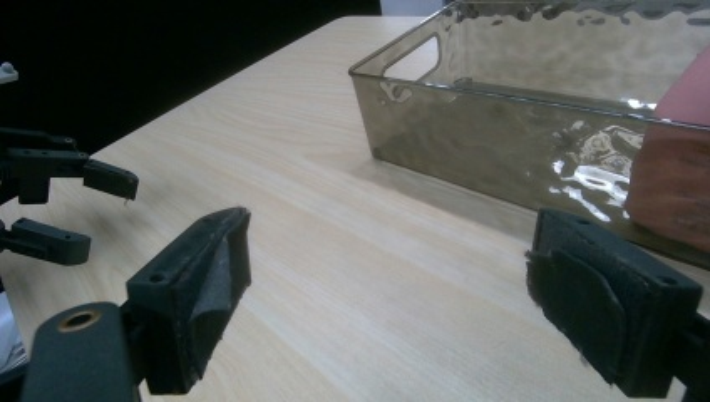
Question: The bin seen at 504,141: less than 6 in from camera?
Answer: nope

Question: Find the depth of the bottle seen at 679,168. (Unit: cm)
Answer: 15.4 cm

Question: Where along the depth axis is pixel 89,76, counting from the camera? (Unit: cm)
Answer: 70.3 cm

